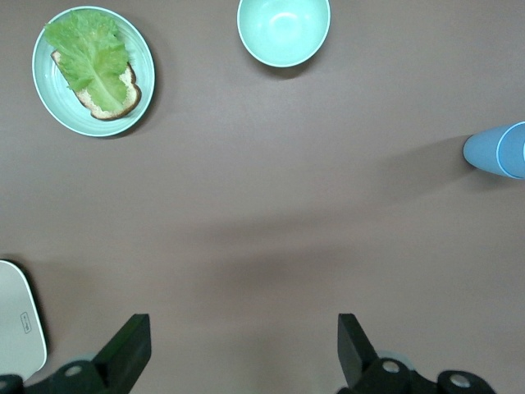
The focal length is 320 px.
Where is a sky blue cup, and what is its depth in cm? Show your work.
Position in the image: (495, 149)
Edge pixels: (494, 128), (494, 172)
Size in pixels = 172 - 128 = 44 px
Physical size ≈ 6.3 cm
Depth = focal length · physical size / size in pixels = 320 · 6.3 / 44 = 45.8 cm
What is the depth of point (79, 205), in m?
0.571
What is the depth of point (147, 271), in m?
0.587
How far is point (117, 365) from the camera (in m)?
0.118
